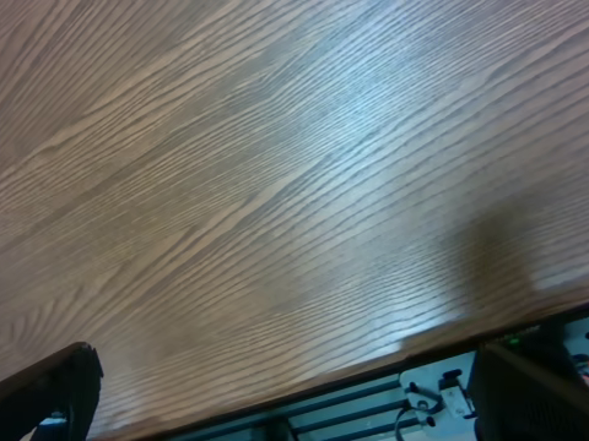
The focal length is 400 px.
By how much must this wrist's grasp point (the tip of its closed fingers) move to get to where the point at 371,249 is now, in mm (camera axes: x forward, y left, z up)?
(269, -72, 8)

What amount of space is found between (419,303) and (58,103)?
0.430m

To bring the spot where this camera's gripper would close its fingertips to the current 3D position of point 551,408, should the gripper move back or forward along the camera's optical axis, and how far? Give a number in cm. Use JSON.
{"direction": "back", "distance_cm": 2.6}

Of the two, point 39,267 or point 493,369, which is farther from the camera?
point 39,267

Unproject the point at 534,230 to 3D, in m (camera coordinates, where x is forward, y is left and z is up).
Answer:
(0.324, -0.193, -0.008)

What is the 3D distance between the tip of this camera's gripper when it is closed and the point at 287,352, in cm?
33.1

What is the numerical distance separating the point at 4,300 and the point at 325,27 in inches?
20.66

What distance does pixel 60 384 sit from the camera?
78 millimetres

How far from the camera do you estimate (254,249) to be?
39.7 cm

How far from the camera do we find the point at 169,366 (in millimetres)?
458

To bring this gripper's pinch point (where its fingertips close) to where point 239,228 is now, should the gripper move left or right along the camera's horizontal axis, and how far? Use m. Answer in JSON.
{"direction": "left", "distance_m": 0.052}

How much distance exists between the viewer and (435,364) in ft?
1.152

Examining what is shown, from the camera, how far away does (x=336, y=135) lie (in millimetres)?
352

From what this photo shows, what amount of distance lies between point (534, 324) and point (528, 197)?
104mm

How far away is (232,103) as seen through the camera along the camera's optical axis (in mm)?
373

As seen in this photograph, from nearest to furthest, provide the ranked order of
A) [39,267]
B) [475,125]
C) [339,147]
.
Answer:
[475,125] < [339,147] < [39,267]

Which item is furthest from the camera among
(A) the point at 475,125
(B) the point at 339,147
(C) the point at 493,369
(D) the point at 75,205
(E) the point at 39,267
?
(E) the point at 39,267

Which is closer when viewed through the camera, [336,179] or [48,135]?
[336,179]

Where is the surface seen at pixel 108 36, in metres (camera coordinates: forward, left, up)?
(0.395, 0.189, 0.187)

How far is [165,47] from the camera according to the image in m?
0.381

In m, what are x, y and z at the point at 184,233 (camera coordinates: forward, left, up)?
(0.416, 0.116, -0.014)

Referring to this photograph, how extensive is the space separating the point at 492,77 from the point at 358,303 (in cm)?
22.1

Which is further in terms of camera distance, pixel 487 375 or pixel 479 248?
pixel 479 248

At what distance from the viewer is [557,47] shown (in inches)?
11.58

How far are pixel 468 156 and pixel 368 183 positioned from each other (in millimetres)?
83

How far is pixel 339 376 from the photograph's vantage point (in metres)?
0.399

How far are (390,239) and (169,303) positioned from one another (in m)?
0.251
